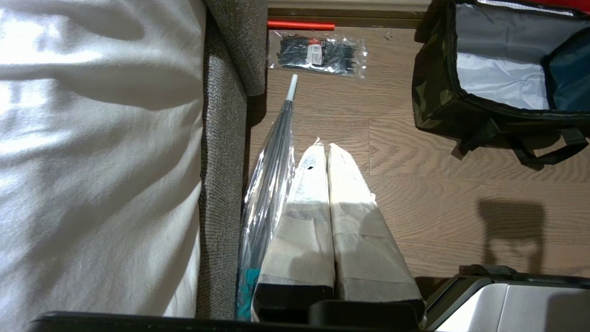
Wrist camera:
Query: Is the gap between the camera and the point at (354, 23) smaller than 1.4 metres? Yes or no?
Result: Yes.
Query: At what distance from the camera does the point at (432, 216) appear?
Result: 0.648 metres.
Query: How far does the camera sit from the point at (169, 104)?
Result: 0.257 metres.
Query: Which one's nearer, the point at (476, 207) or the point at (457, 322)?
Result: The point at (457, 322).
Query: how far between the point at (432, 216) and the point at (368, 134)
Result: 0.224 metres.
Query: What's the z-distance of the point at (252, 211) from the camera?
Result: 0.616 metres.
